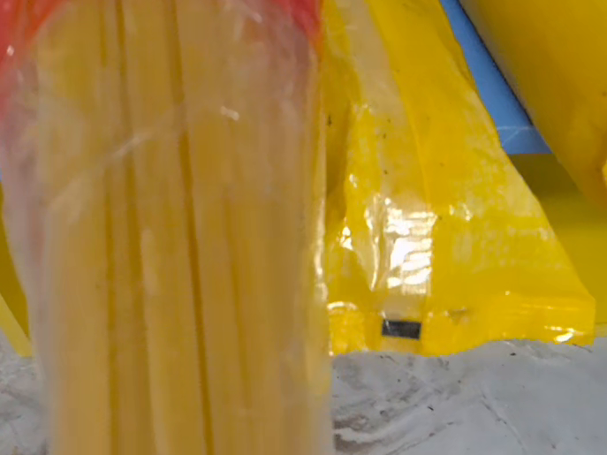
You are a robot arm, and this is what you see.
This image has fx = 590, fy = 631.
estimated depth of the spot at (579, 126) ... 21.3 centimetres.
the spot at (594, 188)/the spot at (548, 409) closer to camera ... The spot at (594, 188).
the spot at (475, 215) depth (from camera) ... 16.4 centimetres.
d(the spot at (579, 126), the spot at (548, 409)) ... 17.1 centimetres.
the spot at (433, 390) depth from viewpoint ... 32.9 centimetres.
depth reading for the spot at (368, 70) ... 17.7 centimetres.
the spot at (500, 335) camera distance ... 17.2 centimetres.
straight-line distance the spot at (368, 70) to the spot at (500, 335) ... 7.6 centimetres.
